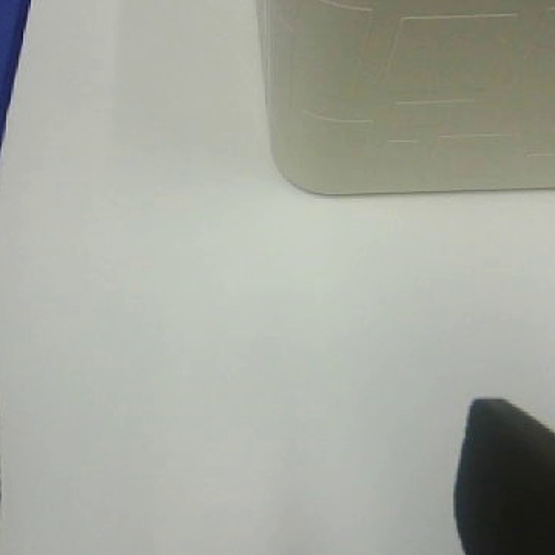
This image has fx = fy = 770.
Operator: I need the approach-axis distance from the fingertips to the beige basket at [475, 82].
Robot: Roughly 24.3 cm ahead of the tips.
Operator: Determine if the beige basket at [475, 82] is positioned left of the end effector.
Robot: No.
